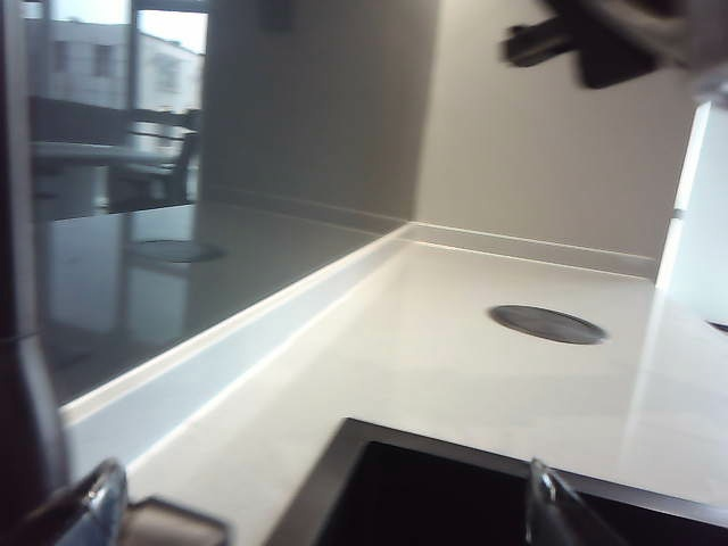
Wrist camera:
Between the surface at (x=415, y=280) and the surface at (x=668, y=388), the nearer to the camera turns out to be the surface at (x=668, y=388).
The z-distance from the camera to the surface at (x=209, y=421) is 38.7 cm.
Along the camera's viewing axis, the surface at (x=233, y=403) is 42.0 cm out.
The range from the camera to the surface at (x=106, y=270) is 30.2 cm.
